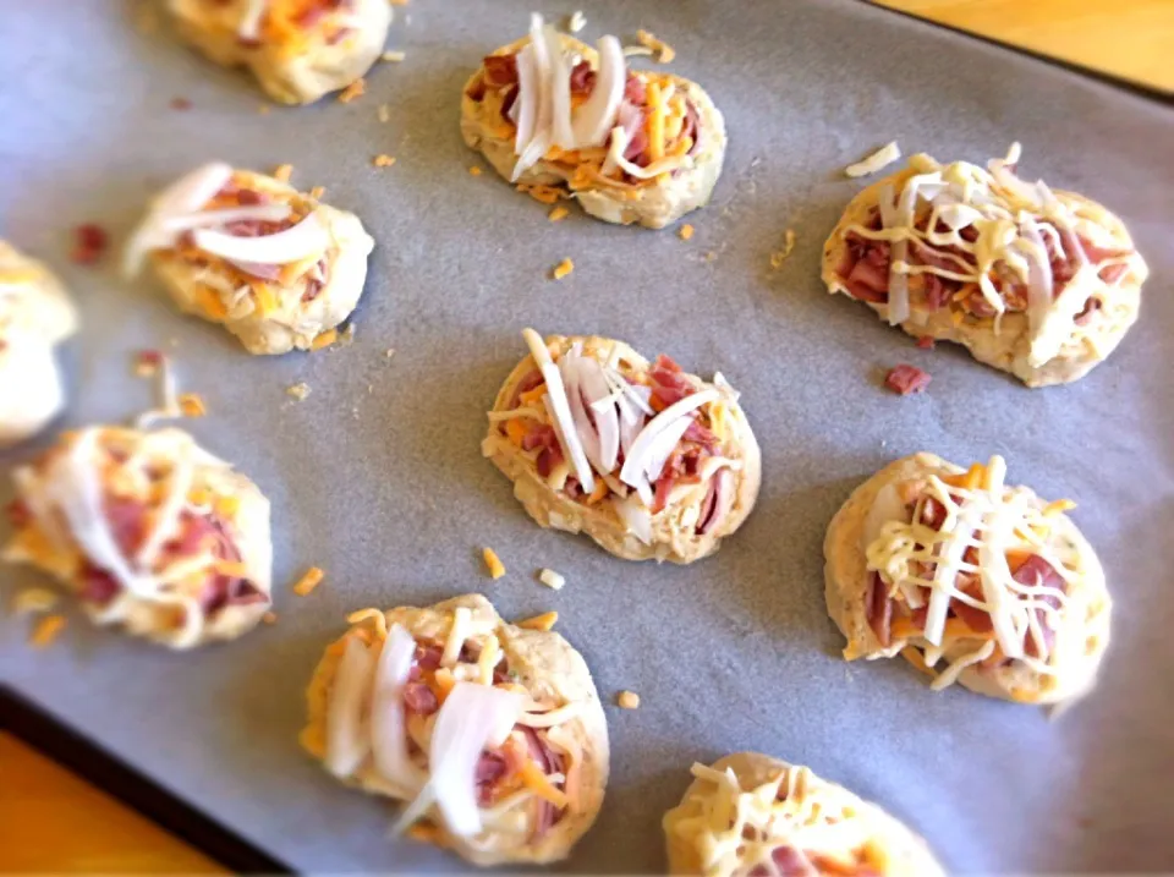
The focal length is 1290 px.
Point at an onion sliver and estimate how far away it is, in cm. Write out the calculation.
Location: (349, 710)
Edges: (340, 776), (356, 636)
Size in the image = √((356 - 340)² + (776 - 636)²) = 141 px
Actual size ≈ 3.2 cm
Depth = focal length · actual size / size in the image = 1290 · 3.2 / 141 = 29.3 cm
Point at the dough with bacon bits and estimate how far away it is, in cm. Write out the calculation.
Location: (992, 267)
Edges: (840, 223), (1136, 308)
Size in the image = √((1136 - 840)² + (308 - 223)²) = 308 px
Actual size ≈ 8.2 cm
Depth = focal length · actual size / size in the image = 1290 · 8.2 / 308 = 34.3 cm
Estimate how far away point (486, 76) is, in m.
0.352
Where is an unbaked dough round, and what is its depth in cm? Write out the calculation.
Location: (530, 744)
Edges: (349, 619), (598, 810)
Size in the image = √((598 - 349)² + (810 - 619)²) = 314 px
Actual size ≈ 7.5 cm
Depth = focal length · actual size / size in the image = 1290 · 7.5 / 314 = 30.8 cm
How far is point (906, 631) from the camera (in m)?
0.323
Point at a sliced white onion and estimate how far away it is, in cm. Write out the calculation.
Location: (393, 711)
Edges: (393, 625), (395, 784)
Size in the image = √((395 - 393)² + (784 - 625)²) = 159 px
Actual size ≈ 3.7 cm
Depth = focal length · actual size / size in the image = 1290 · 3.7 / 159 = 30.0 cm
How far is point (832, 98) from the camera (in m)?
0.364
